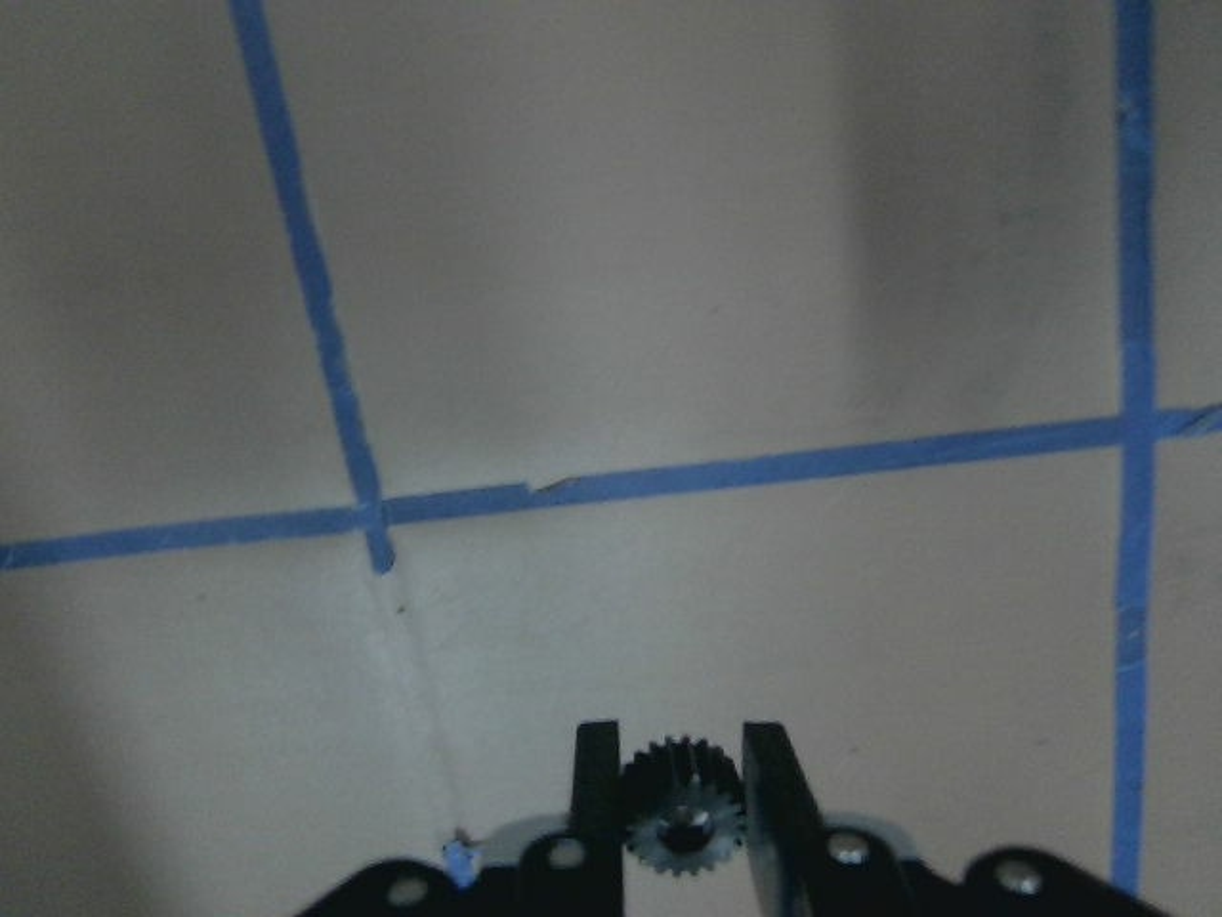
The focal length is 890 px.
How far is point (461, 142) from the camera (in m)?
0.262
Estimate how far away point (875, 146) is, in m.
0.254
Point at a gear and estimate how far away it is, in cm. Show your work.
Location: (680, 784)
Edges: (678, 739), (689, 874)
Apparent size = √((689 − 678)² + (874 − 739)²) = 135 px
True size ≈ 2.1 cm
Depth = focal length × true size / apparent size = 890 × 2.1 / 135 = 13.8 cm
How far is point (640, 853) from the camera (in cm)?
11.1
